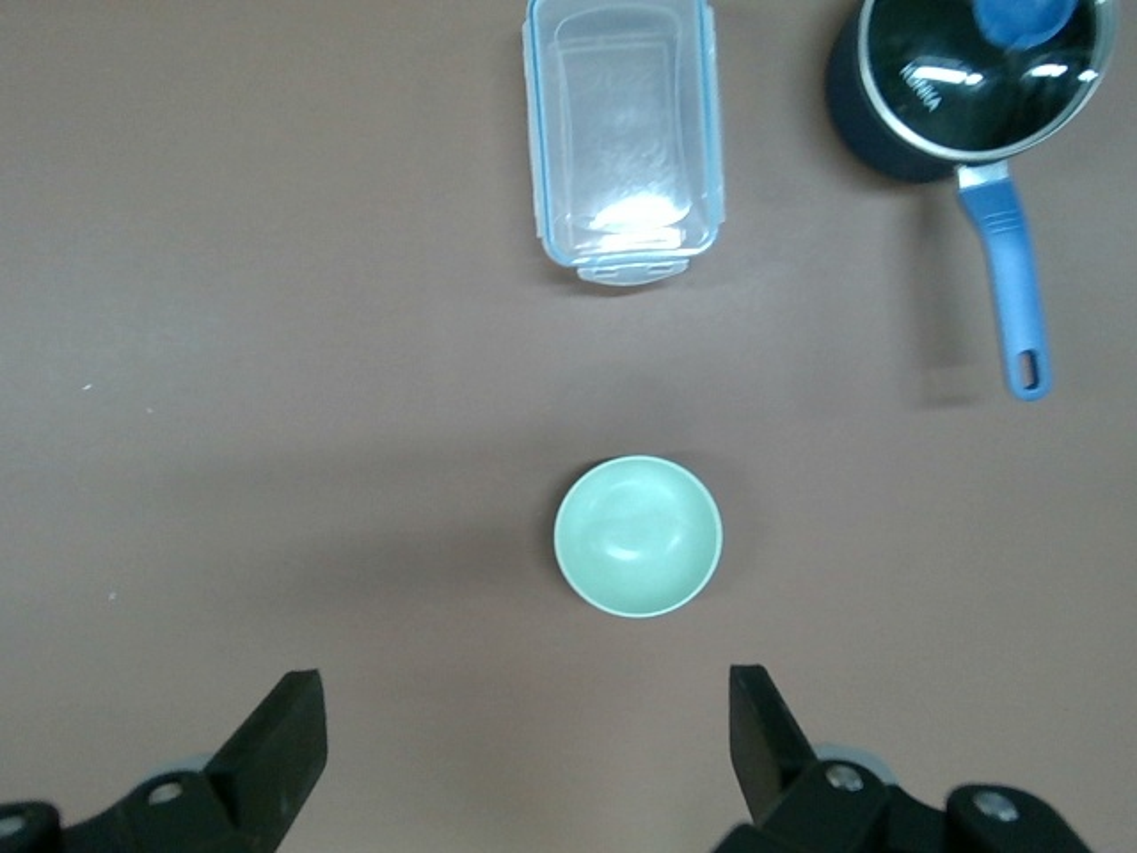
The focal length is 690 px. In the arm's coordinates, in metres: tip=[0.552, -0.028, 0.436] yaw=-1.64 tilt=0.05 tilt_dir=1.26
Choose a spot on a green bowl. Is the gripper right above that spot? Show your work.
Green bowl: at (636, 534)
Spot straight below the gripper: (581, 445)
Error right in the picture ~ 0.048 m
Error up in the picture ~ -0.078 m
Picture right, in the arm's axes = (cos(yaw), sin(yaw)) = (cos(-1.64), sin(-1.64)) = (-0.069, -0.998)
Picture up, in the arm's axes = (-sin(yaw), cos(yaw)) = (0.998, -0.069)
Move = error right * picture right + error up * picture up = 0.048 * (-0.069, -0.998) + (-0.078) * (0.998, -0.069) = (-0.081, -0.043) m
Goal = tip + move = (0.552, -0.028) + (-0.081, -0.043) = (0.471, -0.071) m
Distance to move = sqrt((-0.081)**2 + (-0.043)**2) = 0.092 m
Lined up (within 0.02 m)? 0.092 >= 0.02, so no
